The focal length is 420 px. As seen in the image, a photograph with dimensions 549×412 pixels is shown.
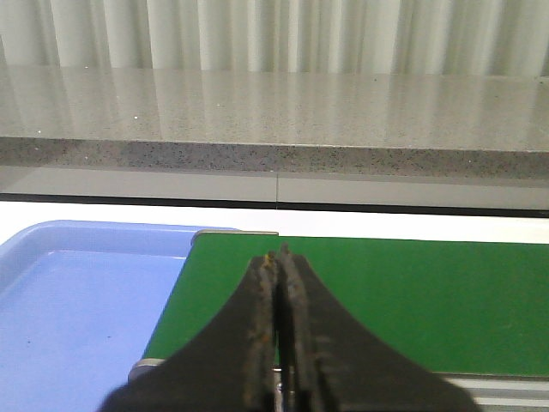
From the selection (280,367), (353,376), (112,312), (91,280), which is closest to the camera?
(353,376)

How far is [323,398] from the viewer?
0.06 meters

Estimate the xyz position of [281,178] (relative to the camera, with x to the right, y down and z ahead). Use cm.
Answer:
(0.9, -1.2, 55.8)

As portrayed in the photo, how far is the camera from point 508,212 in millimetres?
574

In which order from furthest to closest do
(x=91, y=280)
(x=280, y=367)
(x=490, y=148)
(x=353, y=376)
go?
(x=490, y=148), (x=91, y=280), (x=280, y=367), (x=353, y=376)

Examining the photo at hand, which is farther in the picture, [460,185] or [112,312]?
[460,185]

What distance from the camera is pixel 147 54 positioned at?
3.345 ft

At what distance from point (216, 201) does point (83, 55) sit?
2.167ft

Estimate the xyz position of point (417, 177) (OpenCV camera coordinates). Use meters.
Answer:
(0.185, -0.013, 0.550)

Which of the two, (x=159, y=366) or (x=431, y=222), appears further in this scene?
(x=431, y=222)

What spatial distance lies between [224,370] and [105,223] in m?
0.43

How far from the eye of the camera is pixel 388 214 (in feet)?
1.85

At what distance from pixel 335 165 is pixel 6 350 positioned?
0.39 metres

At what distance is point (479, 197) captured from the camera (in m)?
0.57

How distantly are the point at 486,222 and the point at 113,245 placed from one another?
45.3cm

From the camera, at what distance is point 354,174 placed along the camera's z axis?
55.1 cm

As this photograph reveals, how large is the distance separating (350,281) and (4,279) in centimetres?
32.1

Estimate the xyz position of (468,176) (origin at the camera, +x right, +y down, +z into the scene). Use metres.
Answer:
(0.251, -0.014, 0.549)

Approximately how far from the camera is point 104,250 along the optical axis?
459 mm

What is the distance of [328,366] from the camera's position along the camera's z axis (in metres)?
0.07

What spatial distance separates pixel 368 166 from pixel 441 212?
12.7 cm

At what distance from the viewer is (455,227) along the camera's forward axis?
20.90 inches
